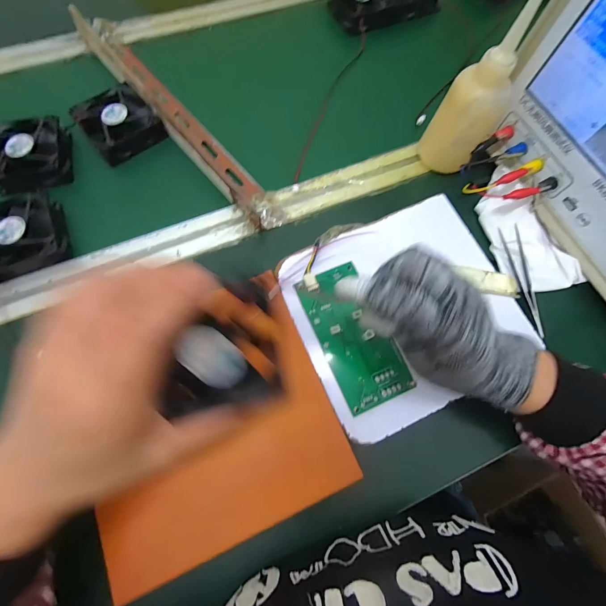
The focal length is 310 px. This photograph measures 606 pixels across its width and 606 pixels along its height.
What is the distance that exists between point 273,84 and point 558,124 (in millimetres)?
400

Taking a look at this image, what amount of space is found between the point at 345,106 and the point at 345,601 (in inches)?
24.12

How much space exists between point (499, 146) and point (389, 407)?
321 millimetres

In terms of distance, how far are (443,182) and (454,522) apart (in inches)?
13.45

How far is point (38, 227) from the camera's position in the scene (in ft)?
1.038

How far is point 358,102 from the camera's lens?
0.522m

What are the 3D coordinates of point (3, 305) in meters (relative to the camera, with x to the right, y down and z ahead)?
(-0.288, 0.002, 0.299)

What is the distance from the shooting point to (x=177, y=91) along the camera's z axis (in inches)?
17.93

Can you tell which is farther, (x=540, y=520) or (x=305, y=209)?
(x=540, y=520)

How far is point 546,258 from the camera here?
330mm

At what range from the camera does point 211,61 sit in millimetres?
466

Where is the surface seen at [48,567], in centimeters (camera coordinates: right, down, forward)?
(-16.5, 17.2, 20.1)

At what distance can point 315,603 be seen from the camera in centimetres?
19.0

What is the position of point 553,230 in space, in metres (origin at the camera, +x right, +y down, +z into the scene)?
(0.274, -0.079, 0.340)

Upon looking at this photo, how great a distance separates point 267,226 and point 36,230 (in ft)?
0.765

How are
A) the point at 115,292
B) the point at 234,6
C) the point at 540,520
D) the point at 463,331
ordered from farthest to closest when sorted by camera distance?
the point at 540,520 → the point at 234,6 → the point at 463,331 → the point at 115,292

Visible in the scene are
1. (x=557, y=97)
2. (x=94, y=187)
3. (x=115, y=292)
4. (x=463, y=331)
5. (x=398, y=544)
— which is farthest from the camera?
(x=94, y=187)

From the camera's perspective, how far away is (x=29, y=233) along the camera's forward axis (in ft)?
1.024

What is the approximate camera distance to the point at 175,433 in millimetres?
170

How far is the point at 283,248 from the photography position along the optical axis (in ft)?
1.175

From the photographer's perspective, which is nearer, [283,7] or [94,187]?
[94,187]

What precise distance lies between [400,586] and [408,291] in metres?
0.180

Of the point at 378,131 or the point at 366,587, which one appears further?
the point at 378,131
